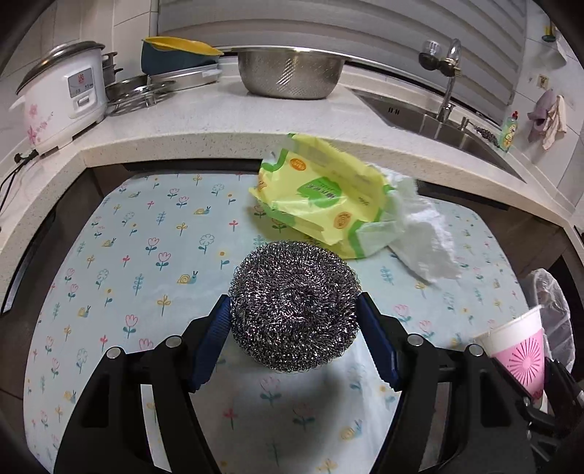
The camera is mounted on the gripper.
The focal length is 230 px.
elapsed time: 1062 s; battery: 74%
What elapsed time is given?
The elapsed time is 1062 s.
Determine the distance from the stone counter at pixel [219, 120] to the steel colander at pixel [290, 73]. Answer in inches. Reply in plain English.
The Euclidean distance from the stone counter at pixel [219, 120] to the steel colander at pixel [290, 73] measures 7.4 in.
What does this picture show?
A black gripper holds a shiny, dark metallic scrubbing ball above a flower-patterned table, with a crumpled yellow-green packet behind it and a counter with a sink in the background.
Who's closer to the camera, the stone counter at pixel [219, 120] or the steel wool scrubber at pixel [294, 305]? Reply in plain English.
The stone counter at pixel [219, 120] and the steel wool scrubber at pixel [294, 305] differ in depth, and the closer of them is the steel wool scrubber.
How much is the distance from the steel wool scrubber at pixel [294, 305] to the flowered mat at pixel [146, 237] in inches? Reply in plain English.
The straight-line distance between the steel wool scrubber at pixel [294, 305] and the flowered mat at pixel [146, 237] is 8.3 in.
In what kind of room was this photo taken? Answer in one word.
Kitchen
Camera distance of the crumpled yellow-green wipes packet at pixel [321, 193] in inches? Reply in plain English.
The camera is separated from the crumpled yellow-green wipes packet at pixel [321, 193] by 8.9 in.
